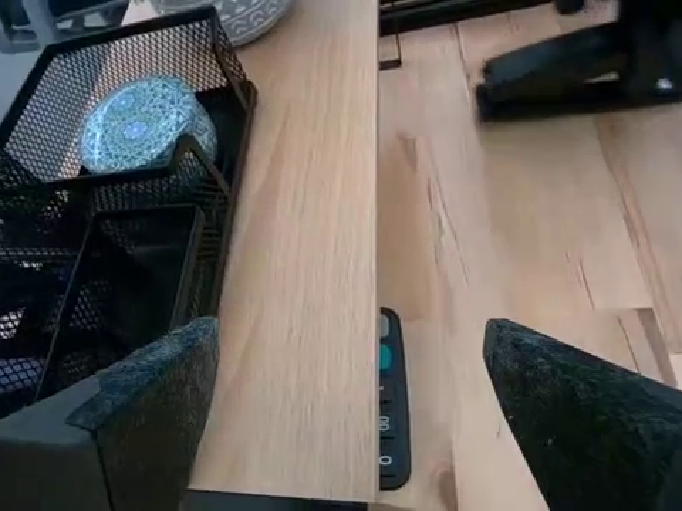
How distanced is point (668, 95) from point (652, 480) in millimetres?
417

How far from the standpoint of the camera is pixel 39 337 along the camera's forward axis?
0.548 ft

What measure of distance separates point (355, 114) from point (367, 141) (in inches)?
0.80

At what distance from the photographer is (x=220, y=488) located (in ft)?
0.526

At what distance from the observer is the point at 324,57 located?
0.267 m

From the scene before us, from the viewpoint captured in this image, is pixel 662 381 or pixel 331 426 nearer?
pixel 331 426

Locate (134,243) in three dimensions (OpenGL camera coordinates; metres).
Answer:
(-0.096, 0.006, -0.209)

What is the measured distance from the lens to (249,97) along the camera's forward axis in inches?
9.88

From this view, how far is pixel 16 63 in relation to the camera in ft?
6.972

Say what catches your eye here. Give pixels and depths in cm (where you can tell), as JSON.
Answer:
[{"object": "blue-grey disc", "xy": [148, 127], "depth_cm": 20.5}, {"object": "black mesh organizer", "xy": [70, 243]}]

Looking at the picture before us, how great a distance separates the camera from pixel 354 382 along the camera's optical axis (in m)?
0.172

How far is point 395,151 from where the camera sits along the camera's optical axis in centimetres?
41.2

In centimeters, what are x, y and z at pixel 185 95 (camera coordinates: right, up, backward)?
(-7.3, 7.5, -21.1)

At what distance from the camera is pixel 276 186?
226 mm

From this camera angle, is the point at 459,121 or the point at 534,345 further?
the point at 459,121

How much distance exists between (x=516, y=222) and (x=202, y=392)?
12.23 inches

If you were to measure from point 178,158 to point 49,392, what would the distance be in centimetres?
10.0

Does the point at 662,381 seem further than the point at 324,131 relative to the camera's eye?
Yes
